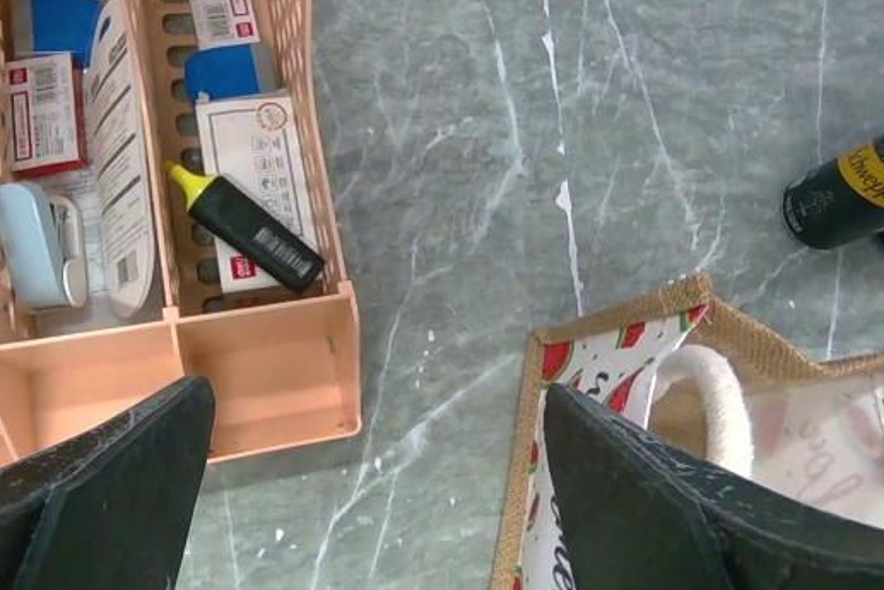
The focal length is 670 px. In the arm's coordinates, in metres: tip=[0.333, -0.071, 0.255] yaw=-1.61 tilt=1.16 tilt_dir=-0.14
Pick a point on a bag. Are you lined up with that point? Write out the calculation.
Bag: pixel (831, 435)
Where the gripper would land, going straight down: (303, 461)
Offset right in the image ~ 0.239 m
Offset up in the image ~ 0.006 m
Image right, in the arm's axes = (cos(yaw), sin(yaw)) = (cos(-1.61), sin(-1.61)) = (-0.039, -0.999)
Image up, in the arm's axes = (-sin(yaw), cos(yaw)) = (0.999, -0.039)
Move = offset right * image right + offset up * image up = 0.239 * (-0.039, -0.999) + 0.006 * (0.999, -0.039) = (-0.003, -0.239) m
Goal = tip + move = (0.333, -0.071) + (-0.003, -0.239) = (0.330, -0.310) m
Distance to move = sqrt((-0.003)**2 + (-0.239)**2) = 0.239 m
Lined up (within 0.02 m)? 0.239 >= 0.02, so no
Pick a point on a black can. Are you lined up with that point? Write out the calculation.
Black can: pixel (872, 188)
Where the gripper would land, going straight down: (303, 461)
Offset right in the image ~ 0.335 m
Offset up in the image ~ 0.160 m
Image right, in the arm's axes = (cos(yaw), sin(yaw)) = (cos(-1.61), sin(-1.61)) = (-0.039, -0.999)
Image up, in the arm's axes = (-sin(yaw), cos(yaw)) = (0.999, -0.039)
Move = offset right * image right + offset up * image up = 0.335 * (-0.039, -0.999) + 0.160 * (0.999, -0.039) = (0.147, -0.341) m
Goal = tip + move = (0.333, -0.071) + (0.147, -0.341) = (0.480, -0.412) m
Distance to move = sqrt(0.147**2 + (-0.341)**2) = 0.371 m
Lined up (within 0.02 m)? 0.371 >= 0.02, so no
